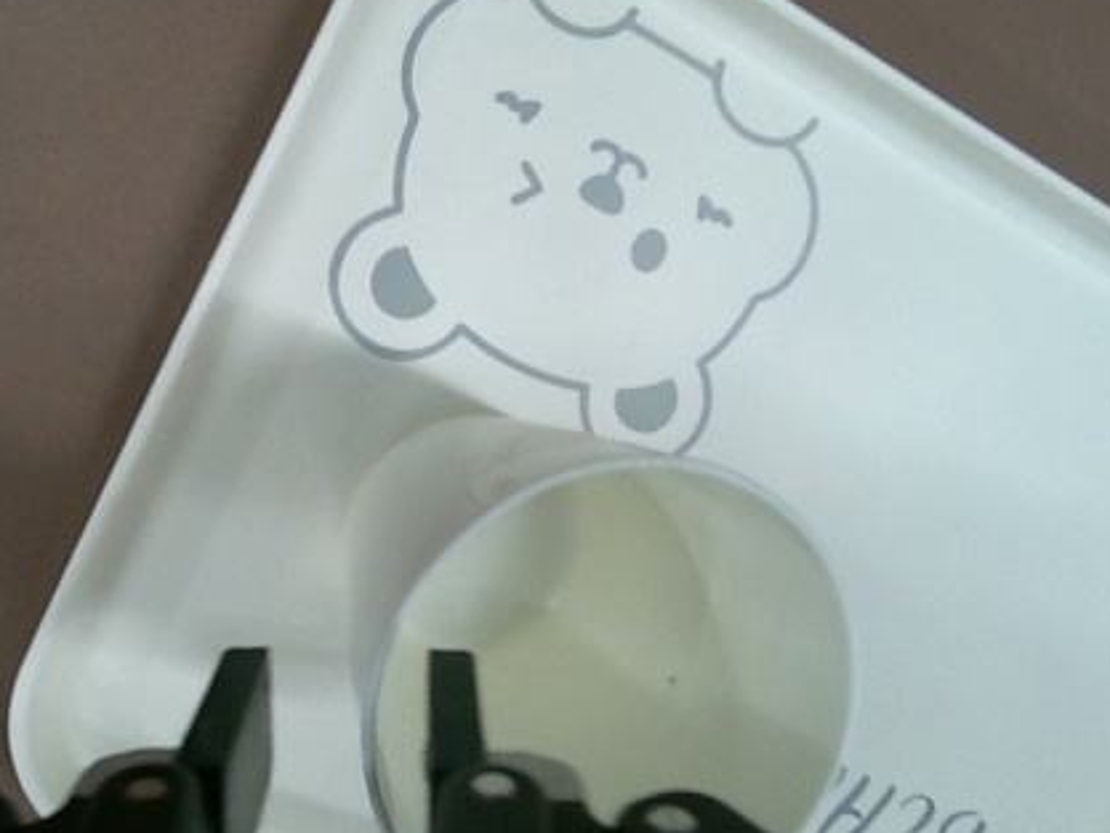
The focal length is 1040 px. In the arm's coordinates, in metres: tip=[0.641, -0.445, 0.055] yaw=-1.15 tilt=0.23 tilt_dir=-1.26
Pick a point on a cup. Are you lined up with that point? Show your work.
Cup: at (648, 613)
Spot straight below the gripper: (345, 747)
Error right in the picture ≈ 0.063 m
Error up in the picture ≈ 0.007 m
Picture right, in the arm's axes = (cos(yaw), sin(yaw)) = (cos(-1.15), sin(-1.15)) = (0.408, -0.913)
Picture up, in the arm's axes = (-sin(yaw), cos(yaw)) = (0.913, 0.408)
Move = error right × picture right + error up × picture up = 0.063 × (0.408, -0.913) + 0.007 × (0.913, 0.408) = (0.032, -0.055) m
Goal = tip + move = (0.641, -0.445) + (0.032, -0.055) = (0.673, -0.500) m
Distance to move = √(0.032² + (-0.055)²) = 0.064 m
Lined up (within 0.02 m)? 0.064 ≥ 0.02, so no
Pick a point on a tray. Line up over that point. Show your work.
Tray: at (576, 184)
Spot straight below the gripper: (345, 747)
Error right in the picture ≈ 0.060 m
Error up in the picture ≈ 0.090 m
Picture right, in the arm's axes = (cos(yaw), sin(yaw)) = (cos(-1.15), sin(-1.15)) = (0.408, -0.913)
Picture up, in the arm's axes = (-sin(yaw), cos(yaw)) = (0.913, 0.408)
Move = error right × picture right + error up × picture up = 0.060 × (0.408, -0.913) + 0.090 × (0.913, 0.408) = (0.107, -0.018) m
Goal = tip + move = (0.641, -0.445) + (0.107, -0.018) = (0.748, -0.463) m
Distance to move = √(0.107² + (-0.018)²) = 0.109 m
Lined up already (within 0.02 m)? 0.109 ≥ 0.02, so no
